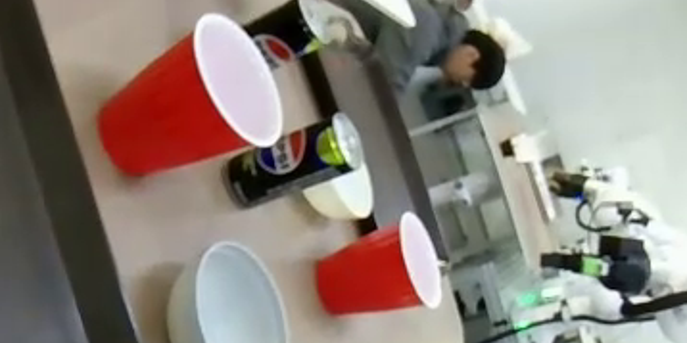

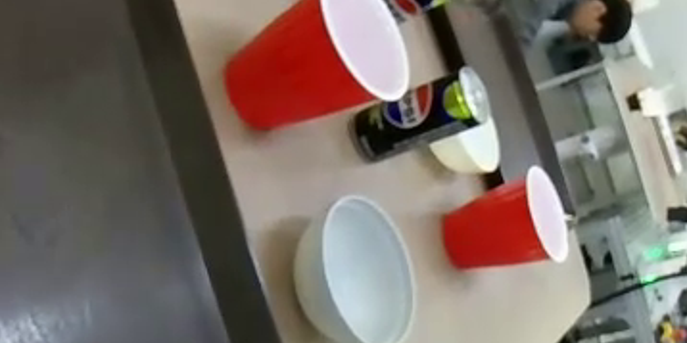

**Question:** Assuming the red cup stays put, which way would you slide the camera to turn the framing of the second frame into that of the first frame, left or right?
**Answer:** right

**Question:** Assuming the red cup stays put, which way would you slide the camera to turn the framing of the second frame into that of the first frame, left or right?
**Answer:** right

